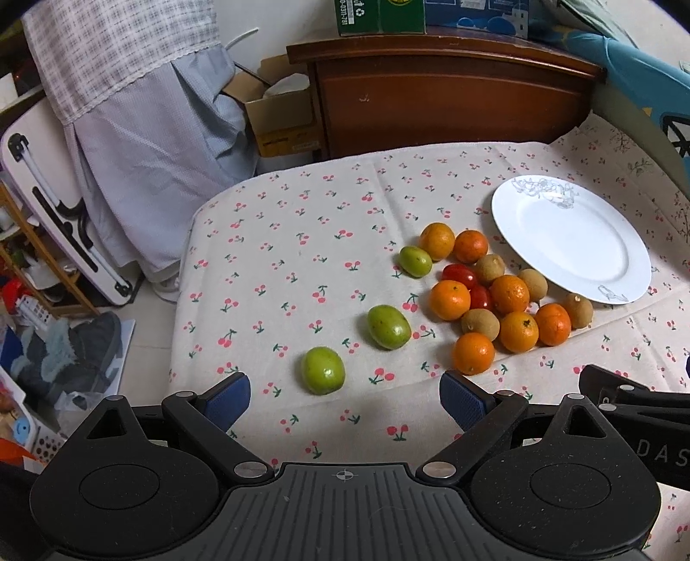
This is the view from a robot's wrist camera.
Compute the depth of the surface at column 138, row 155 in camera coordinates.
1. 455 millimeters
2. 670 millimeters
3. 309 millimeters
1.
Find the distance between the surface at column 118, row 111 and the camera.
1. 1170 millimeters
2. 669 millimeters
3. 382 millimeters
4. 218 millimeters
3.
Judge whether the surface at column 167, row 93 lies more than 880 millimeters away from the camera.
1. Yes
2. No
2.
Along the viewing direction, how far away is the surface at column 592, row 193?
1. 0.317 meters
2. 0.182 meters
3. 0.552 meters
1.
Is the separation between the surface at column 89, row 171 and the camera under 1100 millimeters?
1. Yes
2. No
1.
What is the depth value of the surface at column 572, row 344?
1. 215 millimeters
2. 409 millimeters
1.
